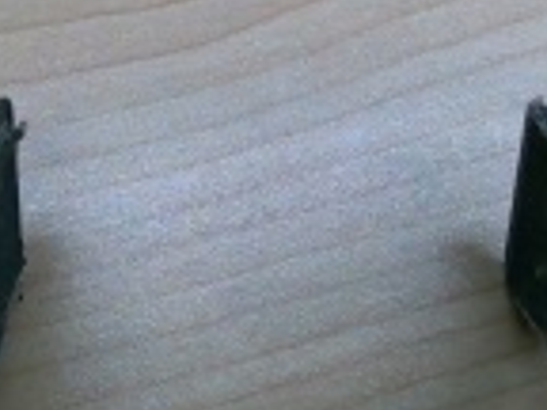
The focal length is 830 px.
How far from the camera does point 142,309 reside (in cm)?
11.0

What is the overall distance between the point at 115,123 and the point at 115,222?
15 mm

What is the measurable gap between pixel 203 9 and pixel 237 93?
0.02m

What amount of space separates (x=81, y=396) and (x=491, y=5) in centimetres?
8.7

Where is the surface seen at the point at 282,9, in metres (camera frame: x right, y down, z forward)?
(0.001, -0.031, 0.129)

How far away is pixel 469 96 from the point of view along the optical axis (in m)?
0.13

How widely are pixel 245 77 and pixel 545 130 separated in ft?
0.17

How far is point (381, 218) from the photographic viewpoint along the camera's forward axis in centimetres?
11.9

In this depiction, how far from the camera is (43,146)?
116mm

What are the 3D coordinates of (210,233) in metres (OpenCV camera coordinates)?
(-0.009, 0.004, 0.115)

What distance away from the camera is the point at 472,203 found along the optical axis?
121mm

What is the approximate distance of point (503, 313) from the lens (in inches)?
4.59

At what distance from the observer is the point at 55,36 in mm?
123

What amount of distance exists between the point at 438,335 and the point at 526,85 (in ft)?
0.14

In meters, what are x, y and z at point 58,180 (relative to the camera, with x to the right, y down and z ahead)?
(-0.031, -0.004, 0.115)

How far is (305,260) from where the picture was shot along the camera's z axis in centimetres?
11.5

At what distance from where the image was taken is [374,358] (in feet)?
0.37

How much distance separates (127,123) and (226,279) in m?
0.03
